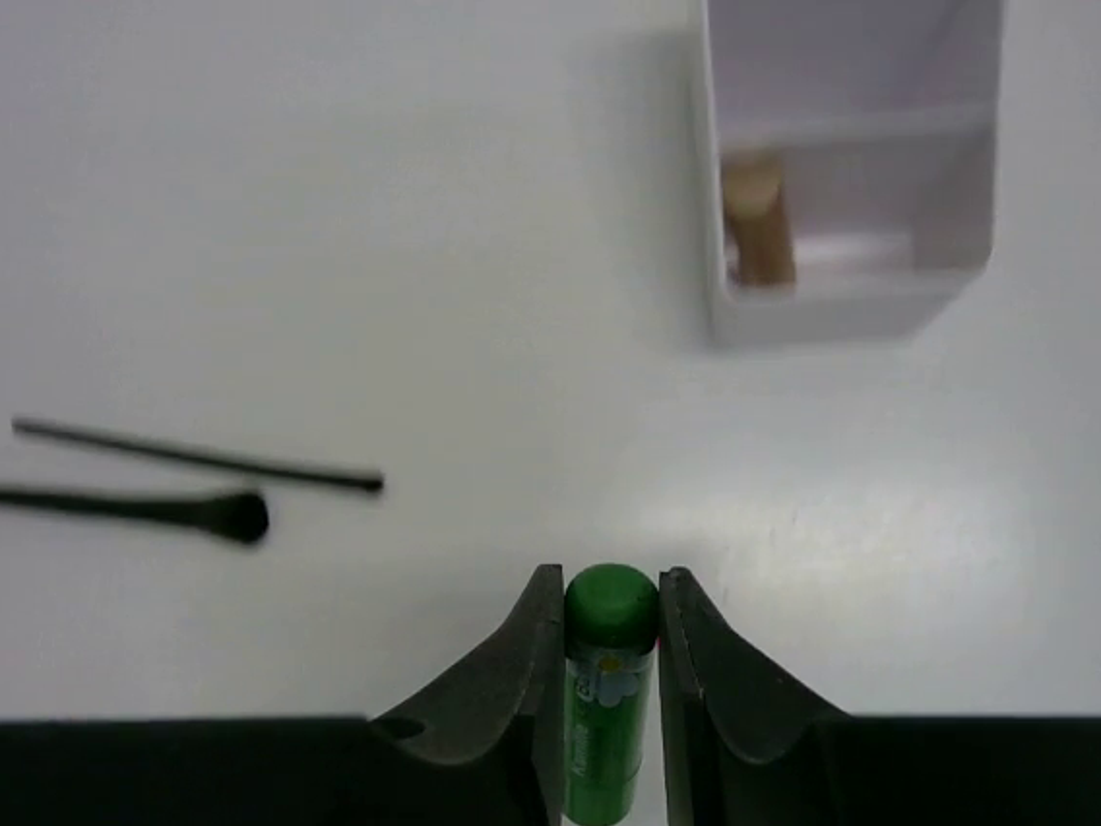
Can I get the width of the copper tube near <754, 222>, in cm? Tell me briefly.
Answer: About 2.2 centimeters.
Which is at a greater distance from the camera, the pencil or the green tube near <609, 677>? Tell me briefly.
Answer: The pencil is farther.
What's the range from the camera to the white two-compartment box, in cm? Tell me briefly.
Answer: I'd say 26.2 centimeters.
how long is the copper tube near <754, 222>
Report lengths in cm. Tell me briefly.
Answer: Best guess, 4.6 centimeters.
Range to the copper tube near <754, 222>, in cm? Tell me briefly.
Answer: About 25.6 centimeters from the camera.
